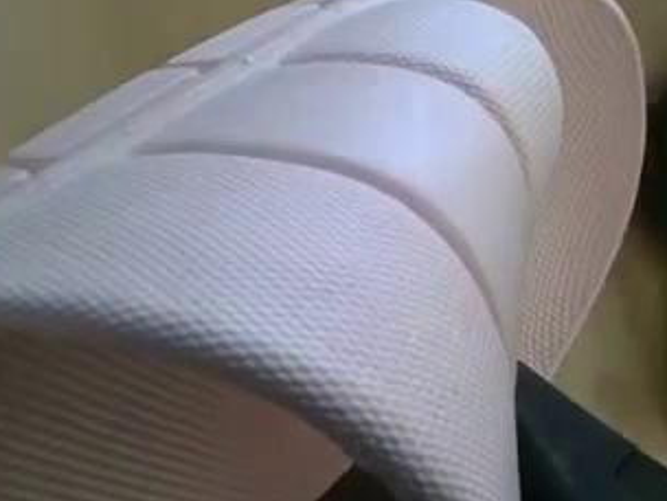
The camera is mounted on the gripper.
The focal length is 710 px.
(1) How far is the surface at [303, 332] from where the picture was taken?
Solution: 66 millimetres
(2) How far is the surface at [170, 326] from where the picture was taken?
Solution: 66 millimetres
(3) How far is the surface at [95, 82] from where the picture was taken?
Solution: 202 millimetres
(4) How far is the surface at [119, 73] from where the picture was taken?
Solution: 204 millimetres
